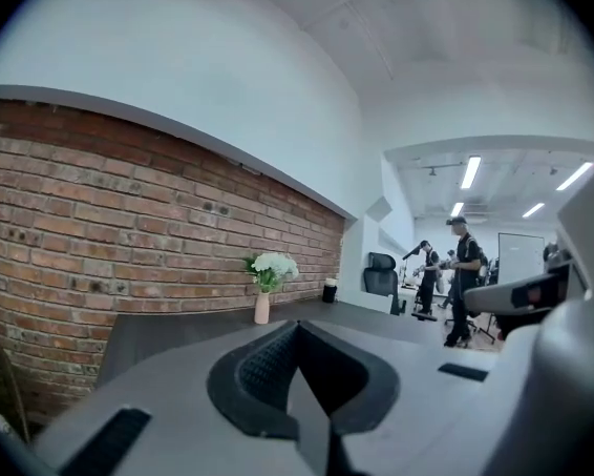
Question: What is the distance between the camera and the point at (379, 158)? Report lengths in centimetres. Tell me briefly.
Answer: The camera is separated from the point at (379, 158) by 128.3 centimetres.

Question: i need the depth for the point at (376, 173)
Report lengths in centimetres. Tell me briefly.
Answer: The camera is separated from the point at (376, 173) by 128.0 centimetres.

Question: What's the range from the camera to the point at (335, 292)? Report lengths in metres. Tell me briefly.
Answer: From the lens, the point at (335, 292) is about 1.023 metres away.

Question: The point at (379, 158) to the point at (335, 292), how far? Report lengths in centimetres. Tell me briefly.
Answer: Between the point at (379, 158) and the point at (335, 292), the distance is 124.4 centimetres.

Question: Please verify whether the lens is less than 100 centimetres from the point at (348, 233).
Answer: nope

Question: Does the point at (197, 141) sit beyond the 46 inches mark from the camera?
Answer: nope

